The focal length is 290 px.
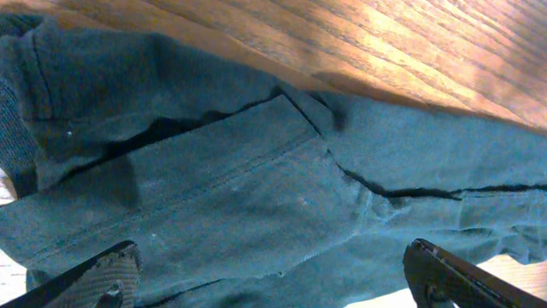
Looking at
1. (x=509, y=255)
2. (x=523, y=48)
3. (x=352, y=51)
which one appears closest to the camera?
(x=352, y=51)

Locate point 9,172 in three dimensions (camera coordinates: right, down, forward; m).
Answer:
(-0.102, 0.007, 0.109)

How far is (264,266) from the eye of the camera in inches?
5.69

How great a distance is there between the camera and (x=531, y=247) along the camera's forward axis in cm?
28.6

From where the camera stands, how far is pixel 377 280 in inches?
8.30

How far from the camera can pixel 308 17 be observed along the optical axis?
0.142 meters

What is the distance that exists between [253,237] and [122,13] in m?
0.112

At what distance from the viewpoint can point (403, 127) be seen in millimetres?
173

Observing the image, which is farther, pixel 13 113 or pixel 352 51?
pixel 352 51

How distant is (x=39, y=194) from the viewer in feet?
0.338

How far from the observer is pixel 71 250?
0.110m

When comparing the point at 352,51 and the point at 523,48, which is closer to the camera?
the point at 352,51

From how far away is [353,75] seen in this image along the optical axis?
0.530ft

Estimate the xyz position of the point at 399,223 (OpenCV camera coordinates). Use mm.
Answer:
(87, 48, 195)

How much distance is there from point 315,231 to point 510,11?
205mm

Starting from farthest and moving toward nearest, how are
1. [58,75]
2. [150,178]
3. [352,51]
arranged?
[352,51]
[150,178]
[58,75]

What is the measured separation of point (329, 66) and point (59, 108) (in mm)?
123

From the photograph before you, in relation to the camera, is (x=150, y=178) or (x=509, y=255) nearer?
(x=150, y=178)

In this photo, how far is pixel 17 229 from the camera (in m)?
0.103

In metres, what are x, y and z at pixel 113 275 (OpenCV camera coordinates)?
(-0.045, 0.034, 0.080)

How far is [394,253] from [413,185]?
53 millimetres

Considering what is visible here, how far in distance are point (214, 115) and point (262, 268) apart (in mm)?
80

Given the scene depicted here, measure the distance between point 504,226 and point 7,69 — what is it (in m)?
0.344
